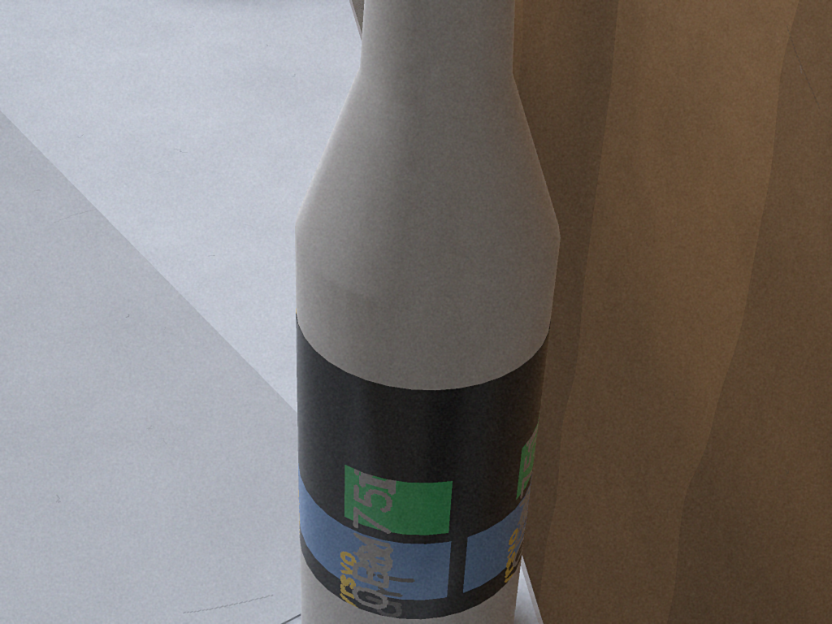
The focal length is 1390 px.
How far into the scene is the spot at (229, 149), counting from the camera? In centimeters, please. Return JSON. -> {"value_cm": 61.1}
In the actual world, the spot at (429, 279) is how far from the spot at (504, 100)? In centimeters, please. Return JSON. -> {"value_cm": 4.0}
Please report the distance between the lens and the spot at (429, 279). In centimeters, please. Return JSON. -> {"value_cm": 28.8}
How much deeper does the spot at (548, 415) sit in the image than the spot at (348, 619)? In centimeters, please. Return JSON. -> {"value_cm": 56.6}
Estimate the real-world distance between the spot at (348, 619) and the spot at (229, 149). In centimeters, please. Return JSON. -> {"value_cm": 30.4}
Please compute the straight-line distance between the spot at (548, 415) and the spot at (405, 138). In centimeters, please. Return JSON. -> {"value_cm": 65.5}
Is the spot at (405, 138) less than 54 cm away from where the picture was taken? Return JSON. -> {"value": true}
